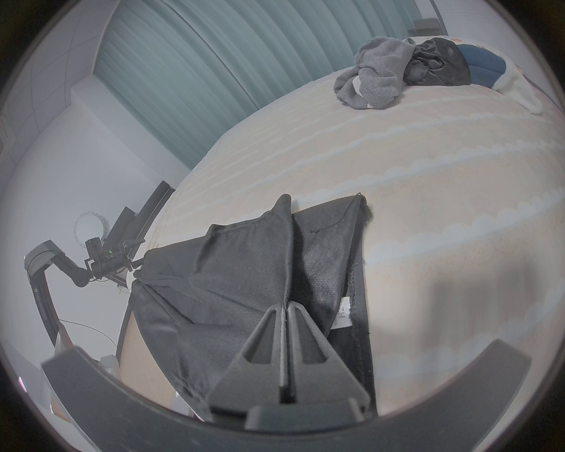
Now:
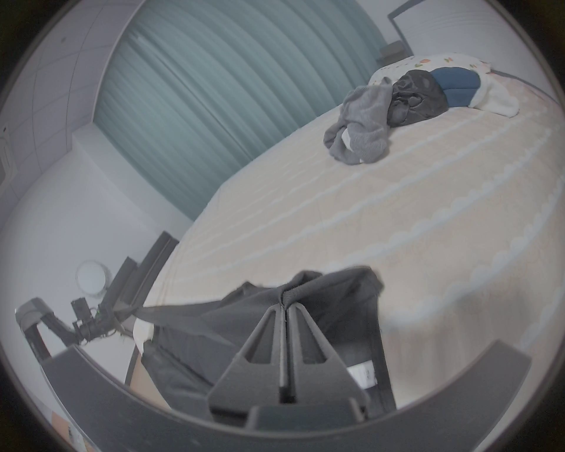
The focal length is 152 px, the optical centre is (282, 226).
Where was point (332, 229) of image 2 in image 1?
[325, 161]
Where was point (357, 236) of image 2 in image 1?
[350, 168]
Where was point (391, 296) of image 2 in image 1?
[380, 226]
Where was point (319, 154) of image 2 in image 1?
[327, 101]
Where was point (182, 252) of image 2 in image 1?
[176, 197]
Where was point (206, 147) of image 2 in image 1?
[211, 94]
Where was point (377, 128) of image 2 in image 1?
[390, 75]
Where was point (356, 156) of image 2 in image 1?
[365, 100]
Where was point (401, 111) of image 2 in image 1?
[420, 70]
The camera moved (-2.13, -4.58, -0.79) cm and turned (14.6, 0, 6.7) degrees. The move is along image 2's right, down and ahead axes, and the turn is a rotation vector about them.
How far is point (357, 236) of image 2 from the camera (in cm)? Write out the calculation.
In image 1: (350, 168)
Lens distortion: too large to triangulate
Depth ~ 17.9 cm
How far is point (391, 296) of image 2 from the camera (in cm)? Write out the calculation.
In image 1: (380, 226)
Lens distortion: too large to triangulate
Depth ~ 11.4 cm
